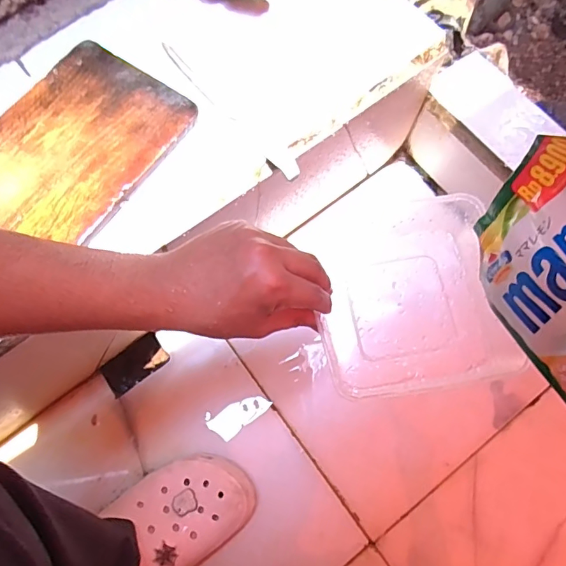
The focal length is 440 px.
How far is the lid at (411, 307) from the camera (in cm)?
41.1
